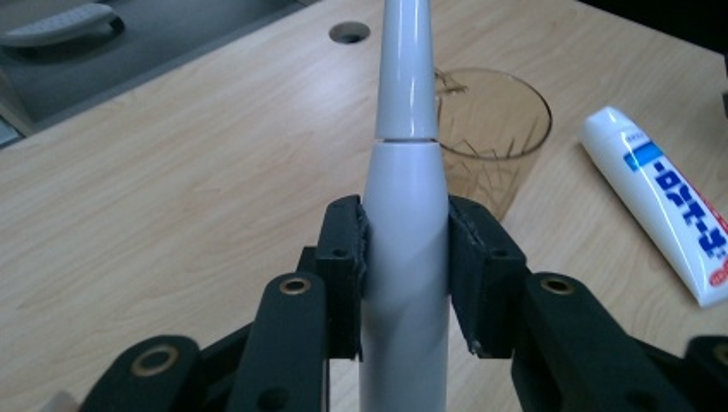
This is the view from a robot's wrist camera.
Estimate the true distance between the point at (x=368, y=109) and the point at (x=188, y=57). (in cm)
About 127.9 cm

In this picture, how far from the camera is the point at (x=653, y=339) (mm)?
About 232 mm

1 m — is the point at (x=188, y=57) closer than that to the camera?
No

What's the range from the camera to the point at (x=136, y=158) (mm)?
About 336 mm

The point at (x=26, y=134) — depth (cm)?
About 110.1 cm

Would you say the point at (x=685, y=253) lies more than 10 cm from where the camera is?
Yes

